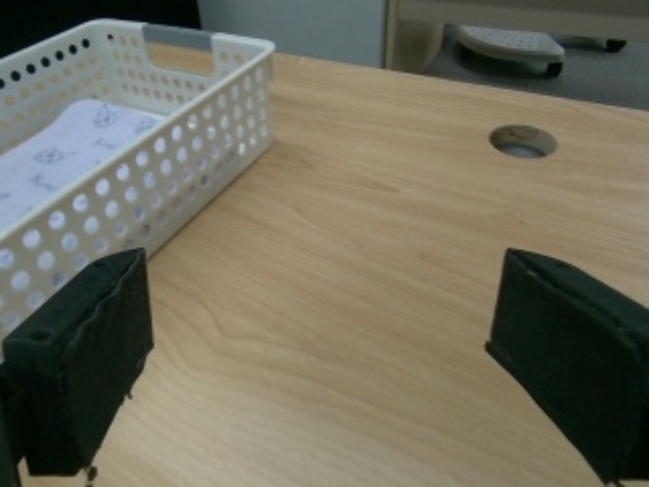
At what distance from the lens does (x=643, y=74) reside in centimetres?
163.7

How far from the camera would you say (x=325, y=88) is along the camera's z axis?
44.7 centimetres

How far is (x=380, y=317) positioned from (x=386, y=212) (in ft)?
0.293

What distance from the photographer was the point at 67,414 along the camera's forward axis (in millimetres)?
60

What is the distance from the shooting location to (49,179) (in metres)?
0.299

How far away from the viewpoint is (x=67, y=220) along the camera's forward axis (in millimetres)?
209

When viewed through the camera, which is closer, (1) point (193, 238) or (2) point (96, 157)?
(1) point (193, 238)

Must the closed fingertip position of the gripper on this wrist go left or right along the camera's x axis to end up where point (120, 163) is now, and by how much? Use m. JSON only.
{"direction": "left", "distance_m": 0.107}

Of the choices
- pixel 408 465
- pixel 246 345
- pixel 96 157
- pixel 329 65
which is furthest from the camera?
pixel 329 65

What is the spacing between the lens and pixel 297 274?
26.8 centimetres

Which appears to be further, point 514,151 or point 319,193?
point 514,151

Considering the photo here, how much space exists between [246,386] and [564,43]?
2006mm

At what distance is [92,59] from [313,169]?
0.805 feet

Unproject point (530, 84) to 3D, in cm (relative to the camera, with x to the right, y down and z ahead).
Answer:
(72.3, -56.4, 162.5)

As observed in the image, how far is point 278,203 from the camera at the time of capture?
317 millimetres

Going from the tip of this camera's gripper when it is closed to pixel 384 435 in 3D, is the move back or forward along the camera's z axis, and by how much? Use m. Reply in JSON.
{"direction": "forward", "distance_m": 0.086}

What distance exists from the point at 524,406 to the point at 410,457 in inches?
2.30

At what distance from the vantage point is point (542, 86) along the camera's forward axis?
161.2 cm

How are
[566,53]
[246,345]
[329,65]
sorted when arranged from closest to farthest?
[246,345] → [329,65] → [566,53]

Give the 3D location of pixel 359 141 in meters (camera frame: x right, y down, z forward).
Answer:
(0.029, -0.086, 0.374)

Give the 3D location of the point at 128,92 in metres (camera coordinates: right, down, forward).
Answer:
(-0.195, -0.151, 0.421)

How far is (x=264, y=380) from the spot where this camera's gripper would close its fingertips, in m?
0.125

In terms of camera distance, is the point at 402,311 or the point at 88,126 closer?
the point at 402,311

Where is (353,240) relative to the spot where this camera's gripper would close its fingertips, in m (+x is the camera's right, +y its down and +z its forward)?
(0.020, -0.008, 0.175)

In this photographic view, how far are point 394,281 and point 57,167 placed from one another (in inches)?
10.07

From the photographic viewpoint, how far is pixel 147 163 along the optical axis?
24.4 centimetres

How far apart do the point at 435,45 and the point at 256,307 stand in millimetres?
1792
